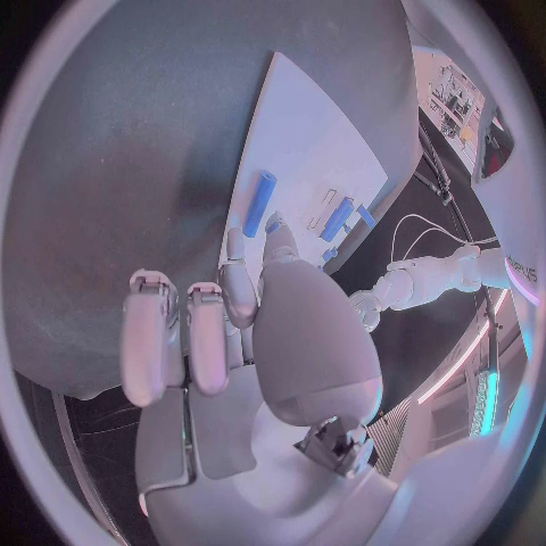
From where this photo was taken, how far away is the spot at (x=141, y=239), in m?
0.09
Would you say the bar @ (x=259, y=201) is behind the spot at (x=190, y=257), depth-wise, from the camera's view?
No
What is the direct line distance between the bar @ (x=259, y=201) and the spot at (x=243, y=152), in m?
0.03
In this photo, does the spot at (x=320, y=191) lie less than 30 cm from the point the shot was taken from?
Yes
